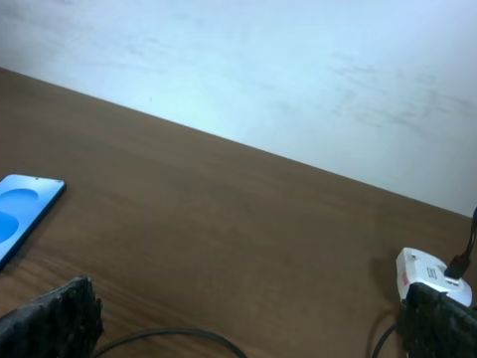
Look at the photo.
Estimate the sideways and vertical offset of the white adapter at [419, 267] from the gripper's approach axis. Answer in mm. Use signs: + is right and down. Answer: [185, 167]
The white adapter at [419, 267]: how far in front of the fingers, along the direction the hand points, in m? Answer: 0.214
